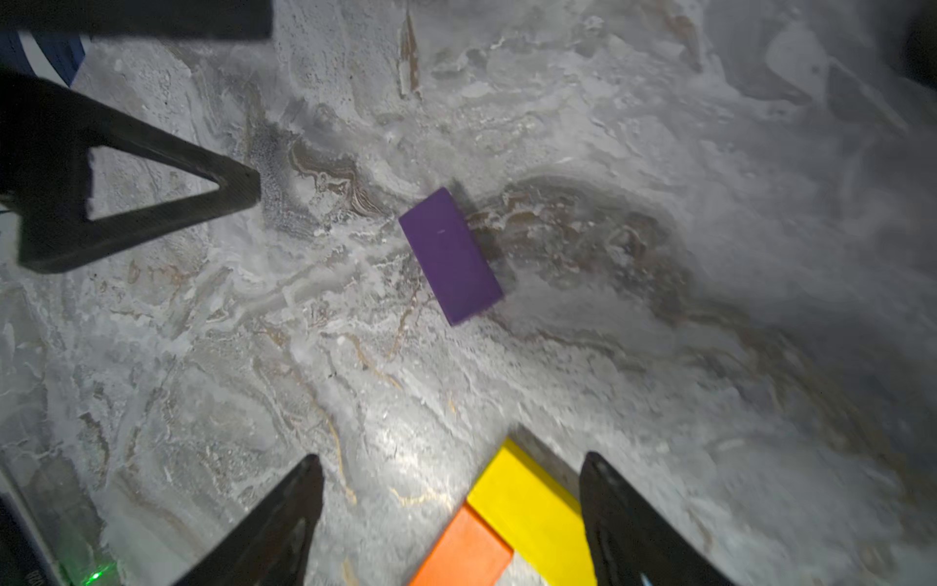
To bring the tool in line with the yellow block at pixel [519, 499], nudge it right.
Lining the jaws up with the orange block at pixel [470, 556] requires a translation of 0.6 cm to the right and 8.2 cm down.
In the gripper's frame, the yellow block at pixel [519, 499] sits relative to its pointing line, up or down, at 5.3 cm down.
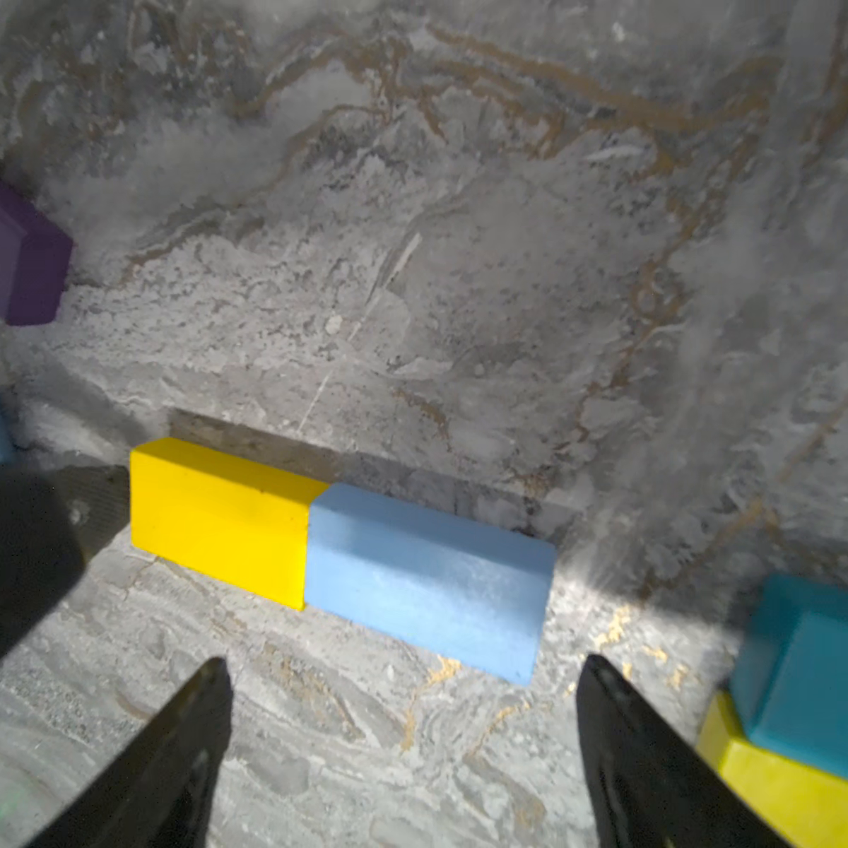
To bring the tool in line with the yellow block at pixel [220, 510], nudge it left.
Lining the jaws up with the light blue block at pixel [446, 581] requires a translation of 0.7 cm to the right and 0.8 cm up.
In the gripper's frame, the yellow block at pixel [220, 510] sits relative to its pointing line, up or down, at 1.0 cm up.
